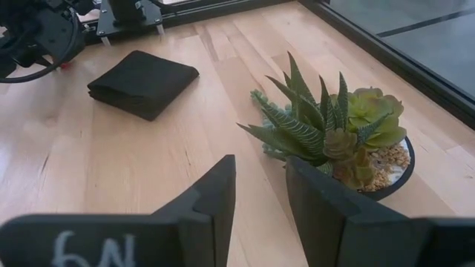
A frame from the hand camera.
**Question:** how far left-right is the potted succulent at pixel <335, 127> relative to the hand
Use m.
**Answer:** Right 0.053 m.

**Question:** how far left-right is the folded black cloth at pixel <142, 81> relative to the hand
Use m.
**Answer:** Left 0.139 m.

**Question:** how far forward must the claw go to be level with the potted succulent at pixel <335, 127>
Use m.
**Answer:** 0.051 m.

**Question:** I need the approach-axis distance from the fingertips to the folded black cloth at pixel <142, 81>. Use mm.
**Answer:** 234 mm.

